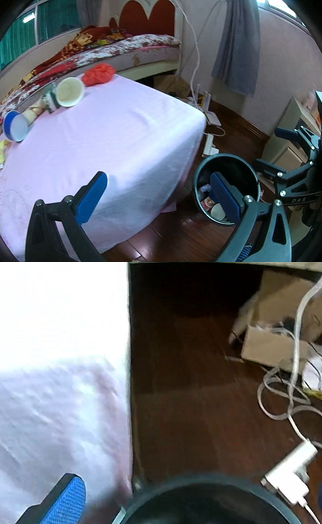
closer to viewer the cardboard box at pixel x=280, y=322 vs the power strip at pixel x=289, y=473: the power strip
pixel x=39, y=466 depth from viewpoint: 28.4 centimetres
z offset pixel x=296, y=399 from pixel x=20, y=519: 64.8 centimetres
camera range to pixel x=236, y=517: 35.9 centimetres
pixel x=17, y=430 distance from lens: 23.9 centimetres
